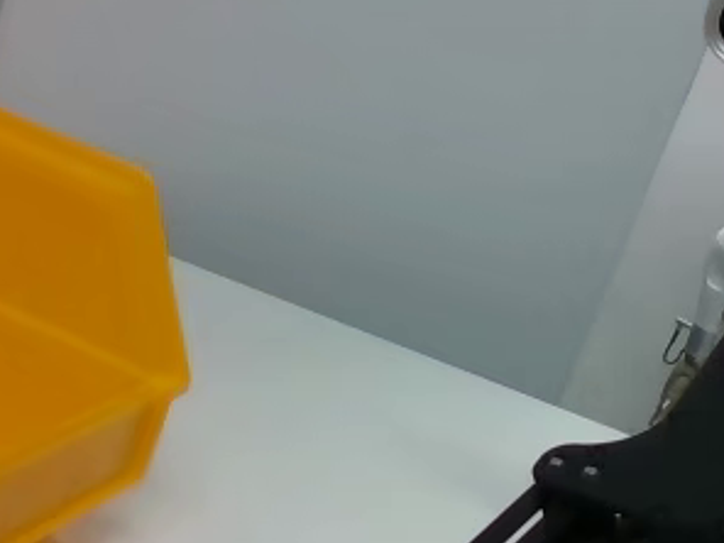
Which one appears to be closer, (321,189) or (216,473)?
(216,473)

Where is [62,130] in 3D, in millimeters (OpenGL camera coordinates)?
(-172, 80, -861)

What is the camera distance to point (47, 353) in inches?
19.38

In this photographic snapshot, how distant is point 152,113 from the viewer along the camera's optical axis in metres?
0.867

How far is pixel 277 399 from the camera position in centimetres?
67.8

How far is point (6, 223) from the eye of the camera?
495mm

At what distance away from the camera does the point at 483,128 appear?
35.21 inches

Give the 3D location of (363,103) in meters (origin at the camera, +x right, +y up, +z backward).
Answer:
(0.001, 0.098, -0.881)

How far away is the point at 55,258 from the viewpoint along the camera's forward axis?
19.34 inches

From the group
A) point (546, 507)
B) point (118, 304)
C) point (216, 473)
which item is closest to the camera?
point (546, 507)

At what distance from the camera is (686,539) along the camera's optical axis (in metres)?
0.383

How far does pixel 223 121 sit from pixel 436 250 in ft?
0.500

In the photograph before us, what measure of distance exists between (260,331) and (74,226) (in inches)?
11.15

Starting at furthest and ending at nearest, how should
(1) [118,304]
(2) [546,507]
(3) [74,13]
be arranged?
1. (3) [74,13]
2. (1) [118,304]
3. (2) [546,507]

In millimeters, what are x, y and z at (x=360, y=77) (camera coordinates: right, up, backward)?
(-1, 113, -875)

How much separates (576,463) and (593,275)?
1.726ft

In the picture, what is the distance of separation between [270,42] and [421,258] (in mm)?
160

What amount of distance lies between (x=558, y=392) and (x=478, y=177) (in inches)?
6.08

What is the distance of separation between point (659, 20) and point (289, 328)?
0.297 meters

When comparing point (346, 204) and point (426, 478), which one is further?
point (346, 204)

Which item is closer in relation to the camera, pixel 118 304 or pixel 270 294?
pixel 118 304

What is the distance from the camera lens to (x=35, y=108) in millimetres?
855

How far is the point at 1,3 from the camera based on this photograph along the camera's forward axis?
831mm
